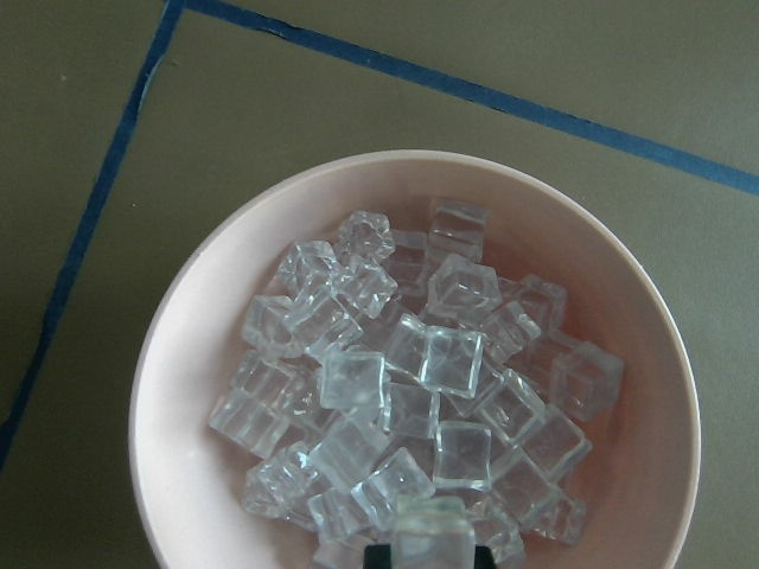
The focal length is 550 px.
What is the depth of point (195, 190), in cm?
30.4
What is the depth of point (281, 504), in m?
0.239
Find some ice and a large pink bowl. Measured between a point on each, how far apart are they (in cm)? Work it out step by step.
Ice: at (463, 443), depth ≈ 22.8 cm
Large pink bowl: at (636, 483), depth ≈ 21.5 cm
Difference in the image plane ≈ 6.7 cm
Depth difference = 22.8 - 21.5 = 1.3 cm
Distance = sqrt(difference in the image plane^2 + depth difference^2) = sqrt(6.7^2 + 1.3^2) = 6.8 cm
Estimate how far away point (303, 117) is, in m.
0.305
